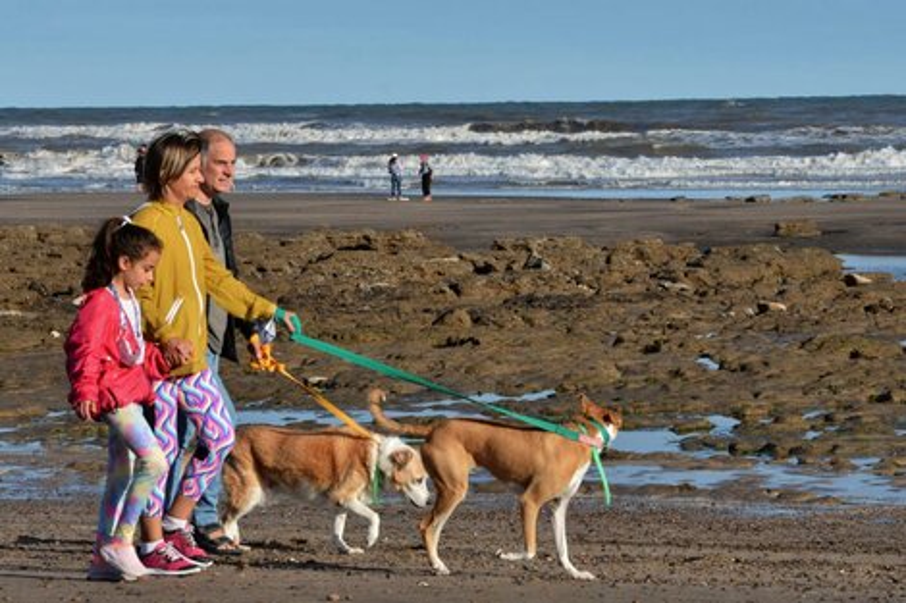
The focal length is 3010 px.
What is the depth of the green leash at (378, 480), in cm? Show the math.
Edges: (376, 462), (374, 503)
True span ≈ 20.0 cm
Span in the image = √((376 - 374)² + (503 - 462)²) = 41 px
Distance = focal length × true span / span in the image = 3010 × 20.0 / 41 = 1468.3 cm
